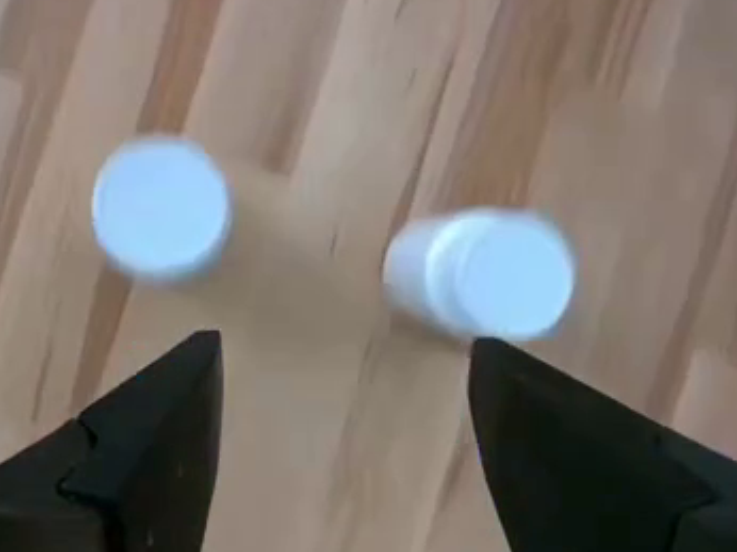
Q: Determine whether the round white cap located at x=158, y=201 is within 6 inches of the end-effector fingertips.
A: Yep.
